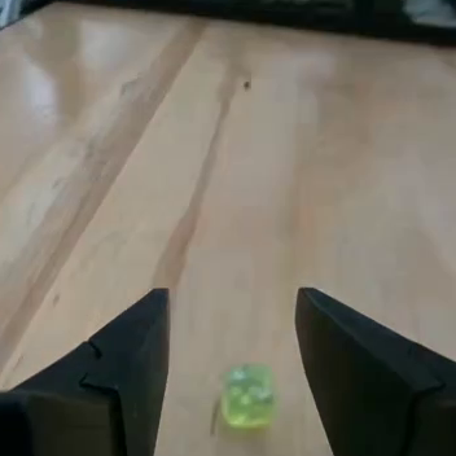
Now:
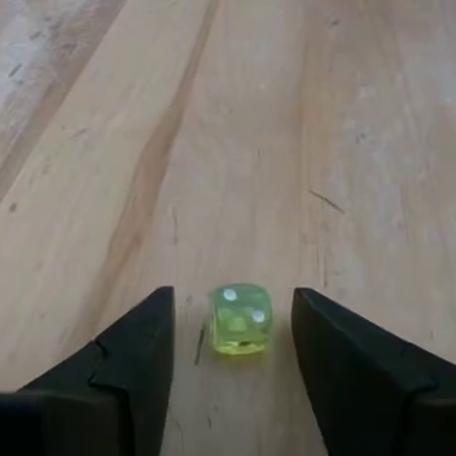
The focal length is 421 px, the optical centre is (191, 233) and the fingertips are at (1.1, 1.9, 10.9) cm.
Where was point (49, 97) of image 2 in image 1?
[86, 205]
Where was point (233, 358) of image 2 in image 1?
[243, 431]
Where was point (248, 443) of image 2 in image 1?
out of view
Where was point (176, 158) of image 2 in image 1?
[192, 258]
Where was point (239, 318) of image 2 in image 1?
[247, 394]
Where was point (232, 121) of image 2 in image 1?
[238, 226]
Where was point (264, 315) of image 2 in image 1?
[269, 391]
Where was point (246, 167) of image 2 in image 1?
[250, 266]
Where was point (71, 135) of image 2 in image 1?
[104, 237]
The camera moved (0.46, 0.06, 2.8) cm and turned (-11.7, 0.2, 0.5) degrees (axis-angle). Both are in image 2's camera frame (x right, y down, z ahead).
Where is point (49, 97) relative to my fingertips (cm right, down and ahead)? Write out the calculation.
In image 1: (86, 205)
Lens distortion: small
Without the rotation = (86, 205) rotated by (11.7, -0.2, -0.5) degrees = (80, 117)
Shift in x = 80 - 49 = 31 px
Pixels from centre = 80 - 191 = -111 px
Depth = (focal length * move right - pixels from centre * move ahead) / shift = (421 * 0.46 - (-111) * 2.8) / 31 = (193.66 - (-310.8)) / 31 = 504.46 / 31 = 16.3 cm
Right of the camera = (x - centre x) * depth / focal length = (49 - 191) * 16.3 / 421 = -5.5 cm
Down from the camera = (y - centre y) * depth / focal length = (97 - 233) * 16.3 / 421 = -5.3 cm
Offset = (right, down, depth) - fingertips = (-5.5, -5.3, 16.3) - (1.1, 1.9, 10.9) = (-6.6, -7.2, 5.4) cm
Would the fingertips close on that exact spot? no
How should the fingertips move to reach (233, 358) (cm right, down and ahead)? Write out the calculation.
In image 1: (243, 431)
Lens distortion: small
Without the rotation = (243, 431) rotated by (11.7, -0.2, -0.5) degrees = (239, 334)
Shift in y = 334 - 358 = -24 px
Pixels from centre = 334 - 233 = 101 px
Depth = (focal length * move down - pixels from centre * move ahead) / shift = (421 * 0.06 - 101 * 2.8) / (-24) = (25.26 - 282.8) / (-24) = -257.54 / (-24) = 10.7 cm
Right of the camera = (x - centre x) * depth / focal length = (233 - 191) * 10.7 / 421 = 1.1 cm
Down from the camera = (y - centre y) * depth / focal length = (358 - 233) * 10.7 / 421 = 3.2 cm
Offset = (right, down, depth) - fingertips = (1.1, 3.2, 10.7) - (1.1, 1.9, 10.9) = (0.0, 1.3, -0.2) cm
Would the fingertips close on that exact spot? maybe
